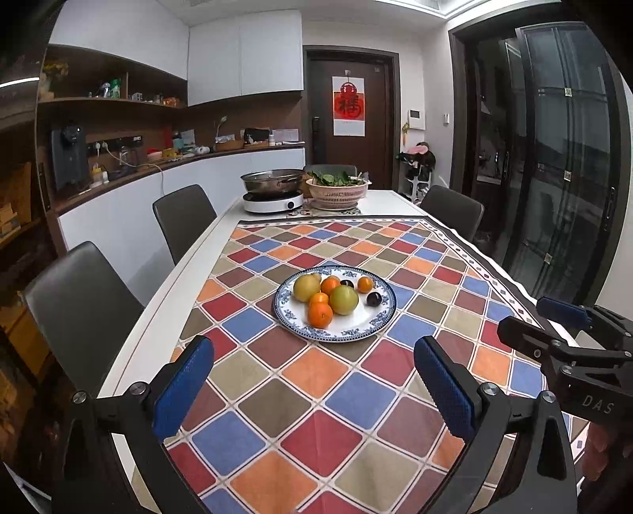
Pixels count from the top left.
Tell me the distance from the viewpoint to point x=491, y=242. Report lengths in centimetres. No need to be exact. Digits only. 152
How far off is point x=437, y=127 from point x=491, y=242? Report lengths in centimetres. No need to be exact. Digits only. 117
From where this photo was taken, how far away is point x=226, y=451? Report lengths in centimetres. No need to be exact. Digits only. 20
